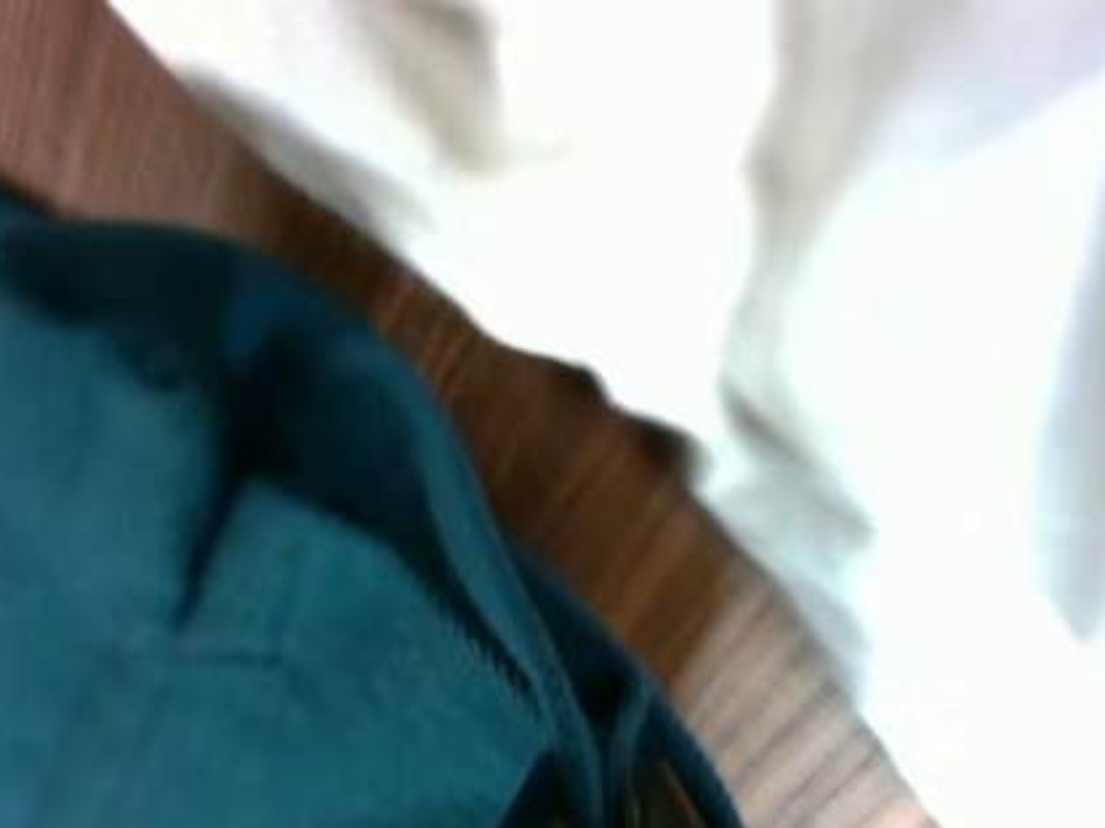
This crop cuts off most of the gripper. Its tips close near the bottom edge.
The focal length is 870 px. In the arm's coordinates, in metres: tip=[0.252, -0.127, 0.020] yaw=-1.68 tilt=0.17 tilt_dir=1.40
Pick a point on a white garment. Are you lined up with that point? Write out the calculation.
White garment: pixel (1103, 350)
Going straight down, the gripper lands at: (650, 641)
Gap right in the image ≈ 0.044 m
Gap up in the image ≈ 0.049 m
Image right, in the arm's axes = (cos(yaw), sin(yaw)) = (cos(-1.68), sin(-1.68)) = (-0.109, -0.994)
Image up, in the arm's axes = (-sin(yaw), cos(yaw)) = (0.994, -0.109)
Move = gap right × image right + gap up × image up = 0.044 × (-0.109, -0.994) + 0.049 × (0.994, -0.109) = (0.044, -0.049) m
New position = tip + move = (0.252, -0.127) + (0.044, -0.049) = (0.296, -0.176) m
Length of the move = √(0.044² + (-0.049)²) = 0.066 m
Lined up (within 0.02 m)? 0.066 ≥ 0.02, so no
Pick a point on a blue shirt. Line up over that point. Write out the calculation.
Blue shirt: pixel (94, 613)
Going straight down, the gripper lands at: (650, 641)
Gap right in the image ≈ -0.089 m
Gap up in the image ≈ -0.005 m (measured parallel to the ground, though from here the point appears above the landing spot)
Image right, in the arm's axes = (cos(yaw), sin(yaw)) = (cos(-1.68), sin(-1.68)) = (-0.109, -0.994)
Image up, in the arm's axes = (-sin(yaw), cos(yaw)) = (0.994, -0.109)
Move = gap right × image right + gap up × image up = -0.089 × (-0.109, -0.994) + (-0.005) × (0.994, -0.109) = (0.005, 0.089) m
New position = tip + move = (0.252, -0.127) + (0.005, 0.089) = (0.257, -0.038) m
Length of the move = √(0.005² + 0.089²) = 0.089 m
Lined up already (within 0.02 m)? 0.089 ≥ 0.02, so no
